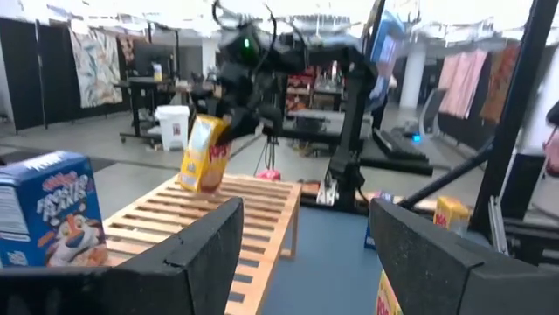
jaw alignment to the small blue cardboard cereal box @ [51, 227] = 22 centimeters left / 9 centimeters down
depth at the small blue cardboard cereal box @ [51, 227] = 25 centimeters
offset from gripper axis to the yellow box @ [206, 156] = 13 centimeters left / 10 centimeters down
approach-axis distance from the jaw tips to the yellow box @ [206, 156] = 34 centimeters
